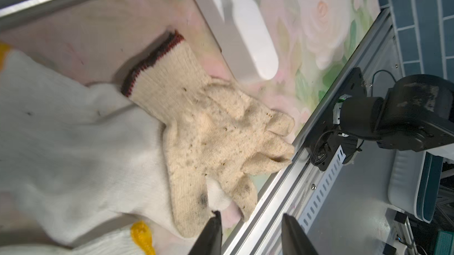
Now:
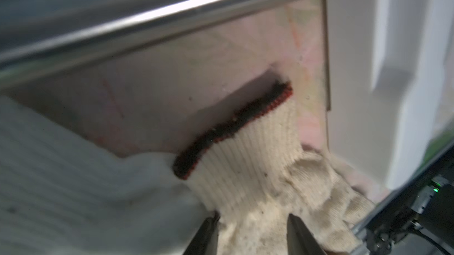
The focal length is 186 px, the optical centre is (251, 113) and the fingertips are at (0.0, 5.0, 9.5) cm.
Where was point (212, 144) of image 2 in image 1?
[140, 70]
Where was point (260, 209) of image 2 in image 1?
[190, 112]
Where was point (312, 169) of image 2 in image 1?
[220, 87]
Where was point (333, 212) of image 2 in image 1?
[251, 117]
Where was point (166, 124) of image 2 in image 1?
[111, 67]
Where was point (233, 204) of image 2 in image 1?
[168, 106]
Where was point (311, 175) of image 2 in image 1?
[219, 89]
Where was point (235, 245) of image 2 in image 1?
[179, 136]
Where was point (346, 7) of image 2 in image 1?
out of view
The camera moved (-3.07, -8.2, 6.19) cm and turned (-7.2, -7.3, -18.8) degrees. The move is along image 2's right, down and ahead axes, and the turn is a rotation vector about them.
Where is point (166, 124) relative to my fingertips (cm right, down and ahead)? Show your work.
In image 1: (111, 67)
Lens distortion: small
Without the rotation = (111, 67) rotated by (7.2, 7.3, 18.8) degrees = (163, 8)
Shift in y = 8 - 124 = -116 px
Pixels from centre = 8 - 113 = -105 px
Depth = (focal length * move down - pixels from centre * move ahead) / shift = (186 * (-8.2) - (-105) * 6.19) / (-116) = (-1525.2 - (-649.95)) / (-116) = -875.25 / (-116) = 7.5 cm
Right of the camera = (x - centre x) * depth / focal length = (166 - 251) * 7.5 / 186 = -3.4 cm
Down from the camera = (y - centre y) * depth / focal length = (124 - 113) * 7.5 / 186 = 0.4 cm
From the fingertips = (right, down, depth) - fingertips = (-3.4, 0.4, 7.5) - (0.0, 5.0, 9.5) = (-3.4, -4.6, -2.0) cm
Would closing now pinch that exact spot? no
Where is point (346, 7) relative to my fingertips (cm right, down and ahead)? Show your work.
In image 1: out of view, so can't triangulate
Depth by eye: about 7.7 cm
Right of the camera: about 3.9 cm
Down from the camera: about -4.2 cm
From the fingertips = (right, down, depth) - fingertips = (3.9, -4.2, 7.7) - (0.0, 5.0, 9.5) = (3.9, -9.2, -1.8) cm
Would closing now pinch that exact spot? no
